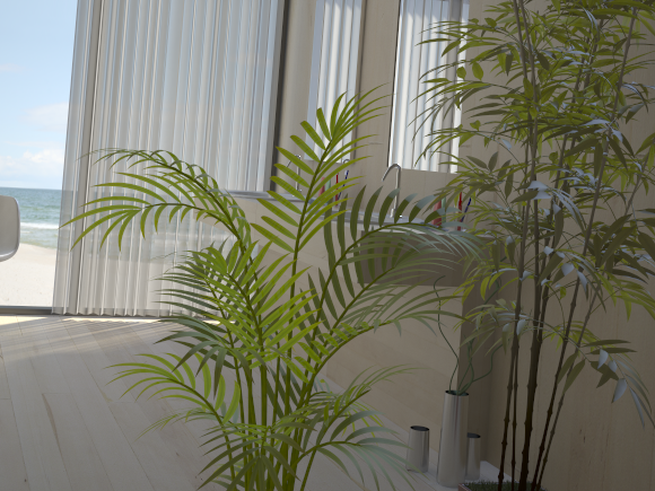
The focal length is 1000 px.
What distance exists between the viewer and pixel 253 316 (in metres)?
1.97

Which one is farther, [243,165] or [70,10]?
[70,10]

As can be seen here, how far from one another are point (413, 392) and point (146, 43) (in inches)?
105

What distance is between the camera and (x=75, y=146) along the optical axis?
5.39m

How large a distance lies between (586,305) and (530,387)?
782 millimetres

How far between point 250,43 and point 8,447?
3119mm

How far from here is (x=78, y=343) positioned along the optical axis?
491cm

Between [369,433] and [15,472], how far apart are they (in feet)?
4.38

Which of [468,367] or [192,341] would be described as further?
[192,341]

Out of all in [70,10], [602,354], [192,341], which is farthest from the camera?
[70,10]

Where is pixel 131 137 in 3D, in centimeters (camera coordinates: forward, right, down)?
(554, -110, -61)

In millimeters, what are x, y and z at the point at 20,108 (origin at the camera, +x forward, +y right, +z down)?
(15075, -4733, -2091)

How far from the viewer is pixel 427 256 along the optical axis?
3450 millimetres

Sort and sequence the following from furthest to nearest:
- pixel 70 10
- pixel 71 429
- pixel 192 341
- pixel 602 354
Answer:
1. pixel 70 10
2. pixel 192 341
3. pixel 71 429
4. pixel 602 354

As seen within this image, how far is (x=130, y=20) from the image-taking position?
5.45 meters

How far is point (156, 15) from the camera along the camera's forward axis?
545 cm

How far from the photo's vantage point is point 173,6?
5532mm

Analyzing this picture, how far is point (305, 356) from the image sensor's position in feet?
16.3

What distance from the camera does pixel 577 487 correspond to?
10.2 feet

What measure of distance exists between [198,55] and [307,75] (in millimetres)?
649

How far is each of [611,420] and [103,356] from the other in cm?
253

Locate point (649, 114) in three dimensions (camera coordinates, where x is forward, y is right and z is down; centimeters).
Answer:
(283, 90, -37)

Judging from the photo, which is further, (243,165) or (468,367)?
(243,165)
